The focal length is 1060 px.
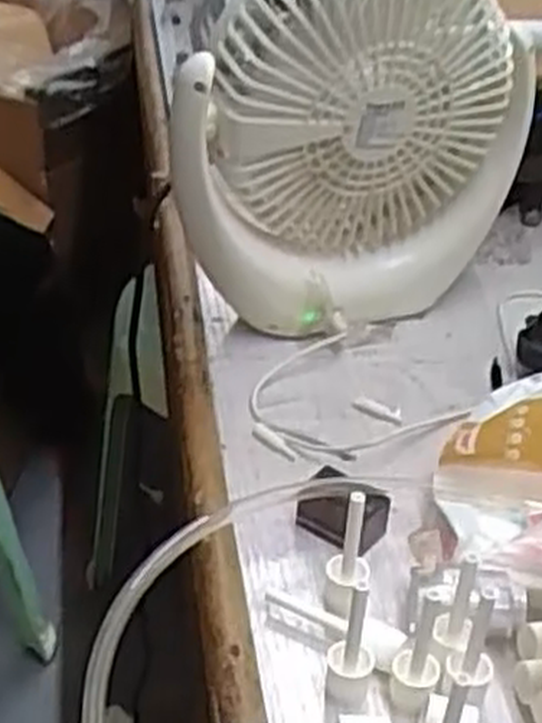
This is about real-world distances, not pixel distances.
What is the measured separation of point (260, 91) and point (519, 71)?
0.480ft

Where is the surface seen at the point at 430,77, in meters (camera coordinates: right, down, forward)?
(0.084, -0.150, 0.579)

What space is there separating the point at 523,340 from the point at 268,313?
14.8 cm

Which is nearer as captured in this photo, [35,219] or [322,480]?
[322,480]

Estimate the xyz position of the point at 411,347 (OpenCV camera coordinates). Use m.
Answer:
(0.084, -0.008, 0.639)

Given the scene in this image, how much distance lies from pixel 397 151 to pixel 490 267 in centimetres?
15.0

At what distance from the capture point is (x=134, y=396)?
1.164 meters

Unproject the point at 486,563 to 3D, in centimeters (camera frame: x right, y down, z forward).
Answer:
(9.5, 8.9, 46.0)

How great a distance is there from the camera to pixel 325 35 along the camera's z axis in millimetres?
551

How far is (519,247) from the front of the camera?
2.418 ft

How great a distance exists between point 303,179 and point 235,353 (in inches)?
4.32

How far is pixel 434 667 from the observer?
1.368 feet

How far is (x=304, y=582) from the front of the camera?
489 millimetres

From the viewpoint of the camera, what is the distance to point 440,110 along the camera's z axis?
592mm

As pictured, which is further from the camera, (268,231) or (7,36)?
(7,36)

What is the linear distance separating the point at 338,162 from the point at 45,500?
119.8 centimetres

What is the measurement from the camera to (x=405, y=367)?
62.2 centimetres

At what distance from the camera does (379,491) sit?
494 millimetres

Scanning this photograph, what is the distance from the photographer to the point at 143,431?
47.14 inches

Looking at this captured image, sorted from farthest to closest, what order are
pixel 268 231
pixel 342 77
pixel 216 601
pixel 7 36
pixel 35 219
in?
pixel 7 36, pixel 35 219, pixel 268 231, pixel 342 77, pixel 216 601

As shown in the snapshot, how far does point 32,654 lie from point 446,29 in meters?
0.998

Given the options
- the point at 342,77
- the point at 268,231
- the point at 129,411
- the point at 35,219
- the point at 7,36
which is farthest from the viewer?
the point at 7,36

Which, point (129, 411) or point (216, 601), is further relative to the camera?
point (129, 411)
